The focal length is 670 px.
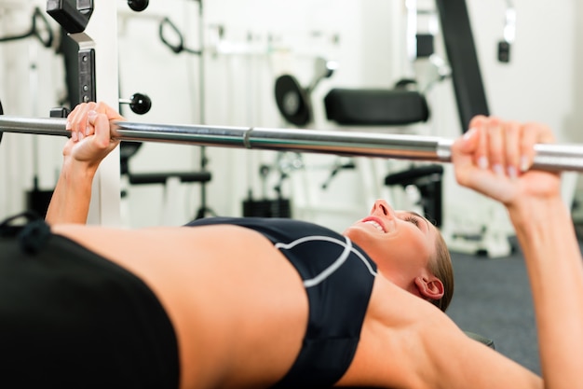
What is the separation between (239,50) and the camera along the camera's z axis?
4547mm

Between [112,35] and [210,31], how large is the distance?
10.4 feet

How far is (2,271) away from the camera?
90 cm

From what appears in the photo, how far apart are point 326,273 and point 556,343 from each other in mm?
367

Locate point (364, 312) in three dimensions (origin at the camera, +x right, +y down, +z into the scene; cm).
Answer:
(12, 20, 115)

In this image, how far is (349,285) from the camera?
3.69ft

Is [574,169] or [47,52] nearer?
[574,169]

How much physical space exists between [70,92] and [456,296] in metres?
2.24

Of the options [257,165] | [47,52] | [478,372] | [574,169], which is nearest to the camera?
[574,169]

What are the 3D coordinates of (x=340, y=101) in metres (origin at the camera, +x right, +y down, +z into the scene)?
(0.30, -0.57, 4.13)

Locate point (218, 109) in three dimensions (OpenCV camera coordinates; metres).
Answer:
(-0.54, -0.62, 4.92)

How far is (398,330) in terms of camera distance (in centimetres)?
118

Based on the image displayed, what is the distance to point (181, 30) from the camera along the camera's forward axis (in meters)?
4.67

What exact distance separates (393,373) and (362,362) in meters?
0.07

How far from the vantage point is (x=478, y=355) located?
1091 millimetres

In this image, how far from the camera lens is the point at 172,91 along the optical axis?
4648 mm

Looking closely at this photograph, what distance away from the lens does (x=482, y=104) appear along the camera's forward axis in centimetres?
425

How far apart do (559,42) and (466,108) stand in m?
2.19

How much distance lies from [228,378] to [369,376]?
260mm

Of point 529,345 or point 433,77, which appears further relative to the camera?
point 433,77

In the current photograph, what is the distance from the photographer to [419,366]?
1.16 metres

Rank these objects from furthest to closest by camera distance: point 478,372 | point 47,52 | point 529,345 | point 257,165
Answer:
point 257,165
point 47,52
point 529,345
point 478,372

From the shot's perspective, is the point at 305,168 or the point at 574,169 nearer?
the point at 574,169
